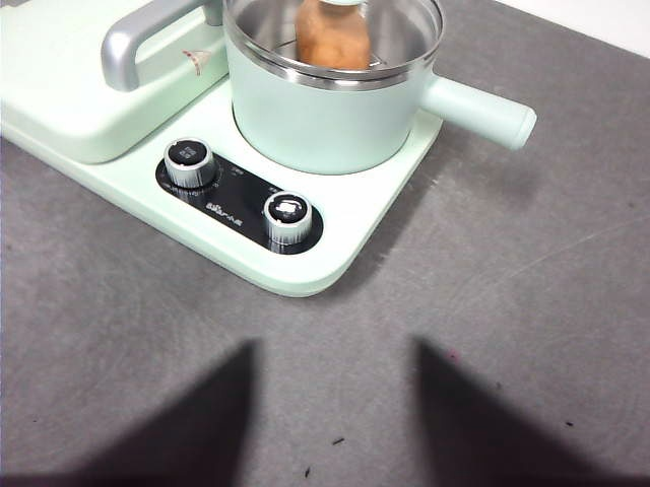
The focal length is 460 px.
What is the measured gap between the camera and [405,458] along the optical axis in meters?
0.301

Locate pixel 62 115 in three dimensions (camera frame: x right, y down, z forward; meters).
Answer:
(-0.189, -0.089, 0.321)

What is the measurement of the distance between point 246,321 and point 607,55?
593 mm

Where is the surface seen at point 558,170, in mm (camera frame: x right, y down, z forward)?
(230, -73, 472)

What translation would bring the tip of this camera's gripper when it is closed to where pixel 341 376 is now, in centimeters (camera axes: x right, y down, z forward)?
(0.5, 6.7, 20.3)

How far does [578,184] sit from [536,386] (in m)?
0.229

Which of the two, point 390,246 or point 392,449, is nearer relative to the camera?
point 392,449

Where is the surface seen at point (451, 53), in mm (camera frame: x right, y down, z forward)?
(147, -235, 573)

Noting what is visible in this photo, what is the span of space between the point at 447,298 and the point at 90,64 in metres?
0.332

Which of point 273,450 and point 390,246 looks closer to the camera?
point 273,450

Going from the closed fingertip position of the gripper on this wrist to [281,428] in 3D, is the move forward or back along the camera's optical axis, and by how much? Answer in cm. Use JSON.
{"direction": "forward", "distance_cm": 17.9}

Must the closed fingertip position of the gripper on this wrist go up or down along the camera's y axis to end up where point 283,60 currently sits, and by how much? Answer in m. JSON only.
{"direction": "up", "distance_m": 0.143}

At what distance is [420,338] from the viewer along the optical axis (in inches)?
13.79

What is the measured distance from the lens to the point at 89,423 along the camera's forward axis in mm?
292

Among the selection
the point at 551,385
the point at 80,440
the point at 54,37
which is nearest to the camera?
the point at 80,440

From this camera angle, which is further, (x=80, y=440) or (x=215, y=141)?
(x=215, y=141)

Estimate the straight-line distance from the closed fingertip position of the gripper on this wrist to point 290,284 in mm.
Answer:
183

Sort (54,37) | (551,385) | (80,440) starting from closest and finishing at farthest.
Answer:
(80,440)
(551,385)
(54,37)

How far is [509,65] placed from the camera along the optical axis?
1.874ft

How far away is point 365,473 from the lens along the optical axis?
293mm

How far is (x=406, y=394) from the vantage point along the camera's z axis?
0.325 metres

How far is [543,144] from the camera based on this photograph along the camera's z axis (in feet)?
1.616

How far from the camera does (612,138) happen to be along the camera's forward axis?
0.512 m

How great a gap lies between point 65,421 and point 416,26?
374mm

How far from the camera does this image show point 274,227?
30.8cm

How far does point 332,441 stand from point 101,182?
0.806 feet

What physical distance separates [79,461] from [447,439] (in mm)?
276
